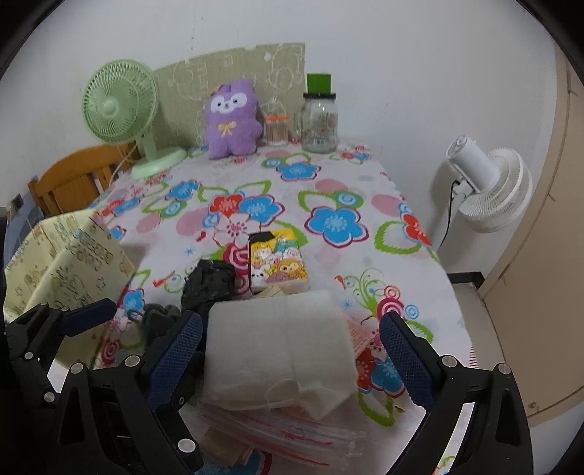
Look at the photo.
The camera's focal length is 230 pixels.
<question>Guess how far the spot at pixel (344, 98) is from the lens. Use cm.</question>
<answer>~49.1 centimetres</answer>
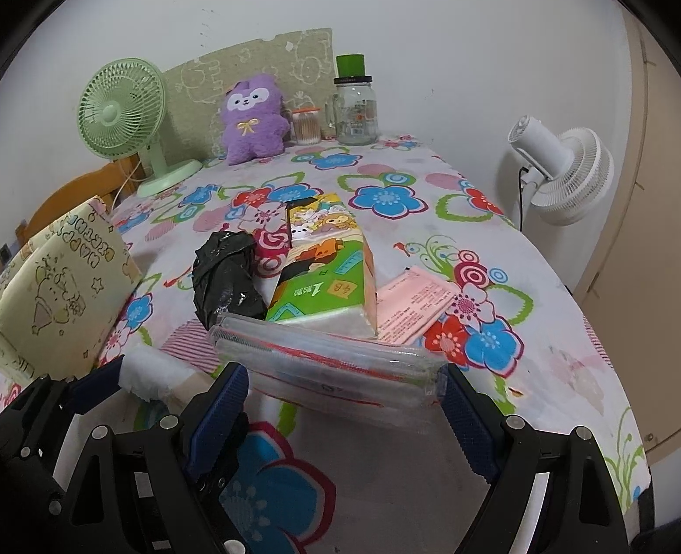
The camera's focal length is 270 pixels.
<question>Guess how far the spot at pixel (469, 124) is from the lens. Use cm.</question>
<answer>~55.9 centimetres</answer>
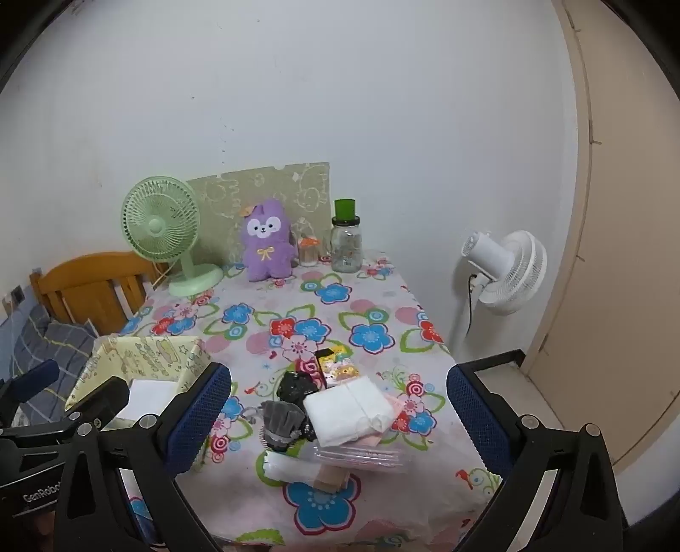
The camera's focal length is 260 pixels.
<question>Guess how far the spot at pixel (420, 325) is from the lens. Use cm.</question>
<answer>~48.2 centimetres</answer>
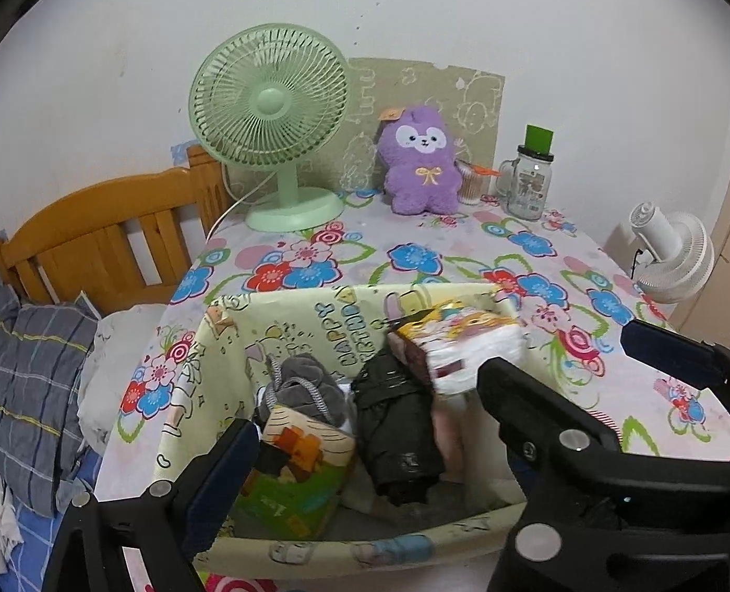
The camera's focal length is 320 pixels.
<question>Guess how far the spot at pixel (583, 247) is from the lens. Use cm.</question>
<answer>~48.6 centimetres</answer>
